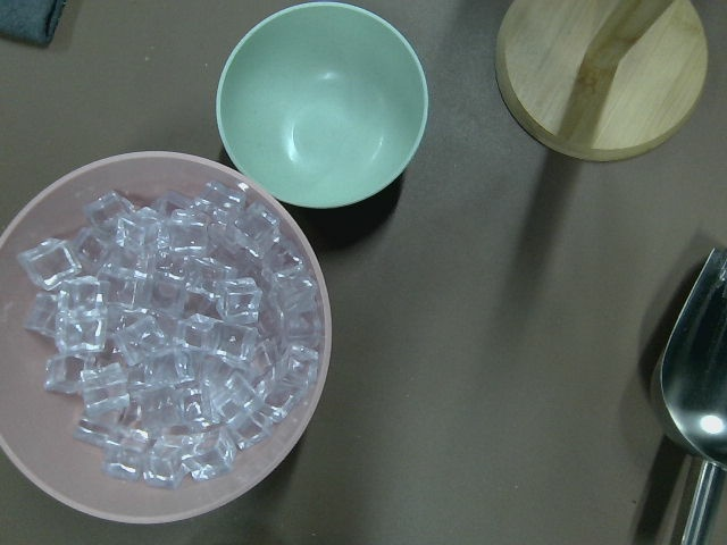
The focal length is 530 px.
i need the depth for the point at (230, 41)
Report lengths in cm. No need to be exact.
Maybe 40 centimetres.
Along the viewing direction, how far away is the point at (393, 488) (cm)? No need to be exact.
Depth: 36 centimetres.
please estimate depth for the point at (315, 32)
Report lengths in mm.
Close to 355 millimetres.
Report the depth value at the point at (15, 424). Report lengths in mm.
Roughly 294 millimetres from the viewpoint.
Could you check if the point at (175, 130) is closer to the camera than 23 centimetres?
nope
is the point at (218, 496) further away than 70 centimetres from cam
nope
